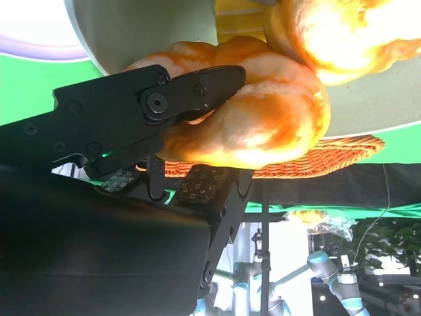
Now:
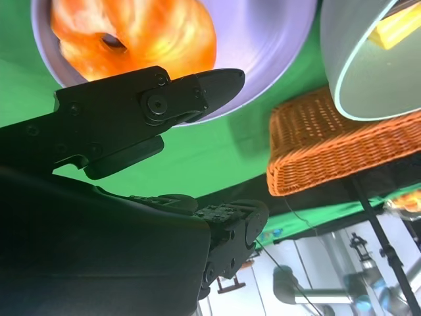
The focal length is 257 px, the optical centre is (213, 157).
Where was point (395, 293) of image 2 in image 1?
[271, 287]
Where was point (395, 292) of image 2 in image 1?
[272, 286]
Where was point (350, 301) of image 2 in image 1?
[231, 284]
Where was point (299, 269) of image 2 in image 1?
hidden
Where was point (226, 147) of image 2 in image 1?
hidden
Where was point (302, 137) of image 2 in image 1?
hidden
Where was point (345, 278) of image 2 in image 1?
[235, 264]
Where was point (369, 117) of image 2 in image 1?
hidden
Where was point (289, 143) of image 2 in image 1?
hidden
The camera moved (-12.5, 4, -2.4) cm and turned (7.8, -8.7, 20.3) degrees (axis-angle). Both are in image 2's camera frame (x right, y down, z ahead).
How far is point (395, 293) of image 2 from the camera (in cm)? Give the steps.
Same point in image 1: (271, 287)
Lens distortion: small
Without the rotation = (271, 287) rotated by (-7.8, 8.7, -20.3) degrees = (375, 303)
Shift in x = 375 − 395 = -20 px
Pixels from centre = 375 − 213 = 162 px
Depth = (focal length × move right − pixels from centre × move ahead) ÷ shift = (257 × (-12.5) − 162 × (-2.4)) ÷ (-20) = (-3212.5 − (-388.8)) ÷ (-20) = -2823.7 ÷ (-20) = 141.2 cm
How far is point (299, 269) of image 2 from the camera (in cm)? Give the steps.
Same point in image 1: hidden, so can't triangulate
Estimated depth ≈ 181.8 cm
